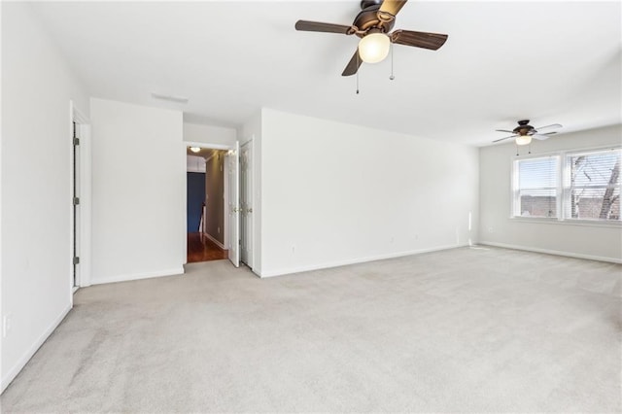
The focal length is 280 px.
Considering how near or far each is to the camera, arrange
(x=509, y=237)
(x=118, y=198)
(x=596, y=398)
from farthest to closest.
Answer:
1. (x=509, y=237)
2. (x=118, y=198)
3. (x=596, y=398)

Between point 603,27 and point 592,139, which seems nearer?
point 603,27

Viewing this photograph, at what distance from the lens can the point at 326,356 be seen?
2.06m

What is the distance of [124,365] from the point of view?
1.92 metres

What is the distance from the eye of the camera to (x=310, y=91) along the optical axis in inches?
139

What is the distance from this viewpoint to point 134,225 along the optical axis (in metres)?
4.00

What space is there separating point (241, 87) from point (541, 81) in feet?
11.6

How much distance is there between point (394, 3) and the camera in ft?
5.56

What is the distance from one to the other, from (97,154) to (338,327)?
386cm

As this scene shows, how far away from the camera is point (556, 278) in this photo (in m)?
4.20

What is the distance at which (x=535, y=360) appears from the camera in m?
2.03

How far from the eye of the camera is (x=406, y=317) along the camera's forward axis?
2768 millimetres

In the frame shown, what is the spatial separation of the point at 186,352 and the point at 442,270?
158 inches

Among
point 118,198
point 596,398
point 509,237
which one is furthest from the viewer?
point 509,237

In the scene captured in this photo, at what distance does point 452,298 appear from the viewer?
10.8 feet

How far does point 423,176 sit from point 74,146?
240 inches

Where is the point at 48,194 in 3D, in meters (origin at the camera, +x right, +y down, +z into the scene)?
(-2.20, -0.10, 2.31)

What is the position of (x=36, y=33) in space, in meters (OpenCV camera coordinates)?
(-2.10, -1.33, 2.11)

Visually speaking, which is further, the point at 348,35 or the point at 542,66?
the point at 542,66

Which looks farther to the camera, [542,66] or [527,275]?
[527,275]

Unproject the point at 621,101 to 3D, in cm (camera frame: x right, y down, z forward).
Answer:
(435, -148, 387)

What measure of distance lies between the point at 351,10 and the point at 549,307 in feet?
11.8

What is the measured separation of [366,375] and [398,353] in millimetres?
404
